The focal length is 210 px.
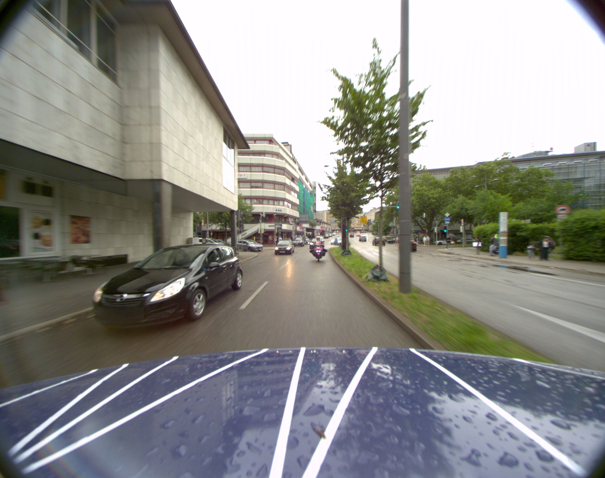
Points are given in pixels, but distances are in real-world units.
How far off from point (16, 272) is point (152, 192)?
17.0ft

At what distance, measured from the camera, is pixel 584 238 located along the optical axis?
488 inches

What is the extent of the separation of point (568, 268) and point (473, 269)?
509 cm

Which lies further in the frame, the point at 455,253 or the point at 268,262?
the point at 455,253

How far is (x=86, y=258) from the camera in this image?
367 inches

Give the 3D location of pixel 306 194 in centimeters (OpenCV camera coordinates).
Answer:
(108, -1712, 7693)

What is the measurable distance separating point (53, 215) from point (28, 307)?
512 cm

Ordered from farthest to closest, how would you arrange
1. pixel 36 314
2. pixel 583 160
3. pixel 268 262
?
pixel 583 160
pixel 268 262
pixel 36 314

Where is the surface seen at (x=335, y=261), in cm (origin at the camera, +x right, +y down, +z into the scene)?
(200, 127, 1339)

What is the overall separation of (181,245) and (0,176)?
34.0 ft

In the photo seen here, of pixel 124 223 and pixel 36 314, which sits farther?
pixel 124 223

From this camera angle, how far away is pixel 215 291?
5.00 meters

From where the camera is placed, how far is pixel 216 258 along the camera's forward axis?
223 inches

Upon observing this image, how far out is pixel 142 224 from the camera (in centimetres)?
1282

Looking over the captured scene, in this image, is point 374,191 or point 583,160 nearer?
point 374,191

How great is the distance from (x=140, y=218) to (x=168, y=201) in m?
5.50

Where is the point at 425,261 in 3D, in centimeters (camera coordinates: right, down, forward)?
(852, 140, 1483)

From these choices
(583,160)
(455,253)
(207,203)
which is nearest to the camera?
(207,203)

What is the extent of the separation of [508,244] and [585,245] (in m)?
3.54

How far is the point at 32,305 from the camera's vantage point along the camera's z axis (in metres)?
5.14

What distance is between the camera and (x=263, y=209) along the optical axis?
45.4m

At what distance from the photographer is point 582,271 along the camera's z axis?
34.5 feet

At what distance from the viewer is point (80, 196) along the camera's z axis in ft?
30.1
